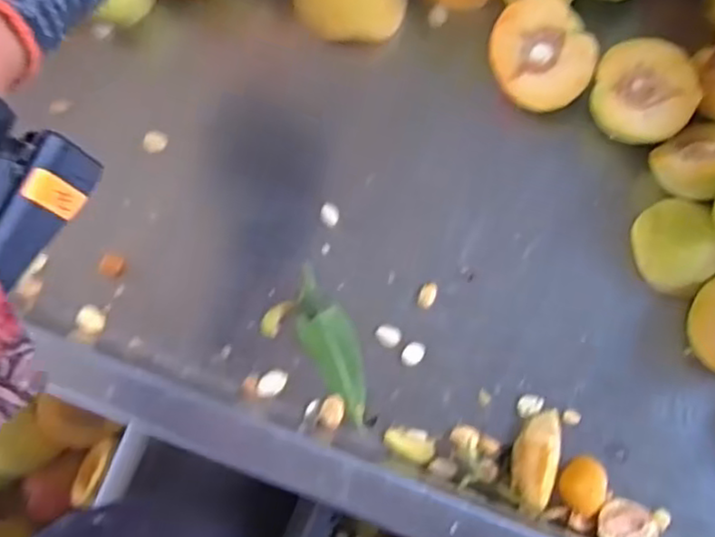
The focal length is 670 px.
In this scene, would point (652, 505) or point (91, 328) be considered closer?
point (652, 505)

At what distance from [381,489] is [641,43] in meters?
0.315

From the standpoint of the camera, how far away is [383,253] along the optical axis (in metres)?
0.429

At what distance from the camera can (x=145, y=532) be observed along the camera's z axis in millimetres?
369

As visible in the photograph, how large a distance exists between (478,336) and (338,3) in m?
0.235

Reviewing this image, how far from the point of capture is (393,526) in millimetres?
339

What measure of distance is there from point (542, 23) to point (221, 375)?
28.8cm

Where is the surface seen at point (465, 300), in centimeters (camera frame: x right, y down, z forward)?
(7.1, 2.0, 41.3)

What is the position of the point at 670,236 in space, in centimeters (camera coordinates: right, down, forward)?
(19.2, -2.0, 37.8)

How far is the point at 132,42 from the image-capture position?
51.6 centimetres

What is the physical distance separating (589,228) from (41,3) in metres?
0.298

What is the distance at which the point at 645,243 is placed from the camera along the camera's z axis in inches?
15.27

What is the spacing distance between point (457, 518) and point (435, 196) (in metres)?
0.200

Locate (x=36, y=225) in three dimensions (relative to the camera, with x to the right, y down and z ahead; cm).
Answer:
(-12.7, -1.7, 32.1)

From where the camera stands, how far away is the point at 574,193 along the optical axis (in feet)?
1.372

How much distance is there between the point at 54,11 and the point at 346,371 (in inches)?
8.80

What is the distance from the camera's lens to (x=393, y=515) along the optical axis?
0.340 metres

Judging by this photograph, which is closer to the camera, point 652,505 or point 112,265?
point 652,505

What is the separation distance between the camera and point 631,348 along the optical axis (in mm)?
388

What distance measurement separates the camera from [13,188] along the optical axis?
1.017 feet
